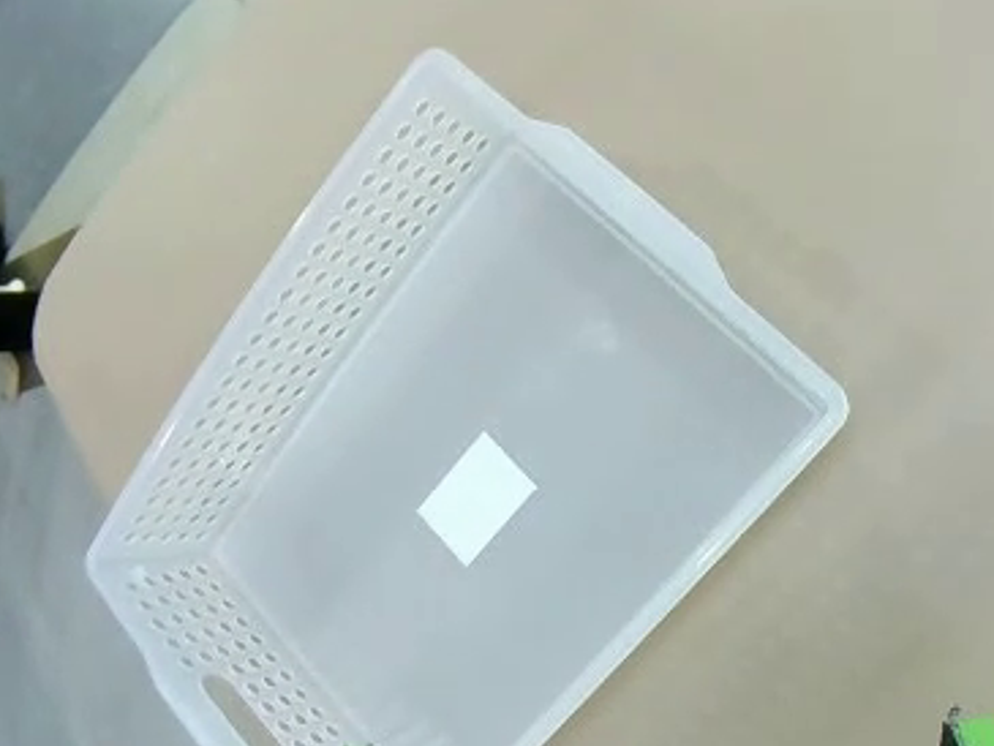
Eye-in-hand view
Planning a pinch grasp: is the basket narrower than the 39 cm finger gap?
Answer:
Yes.
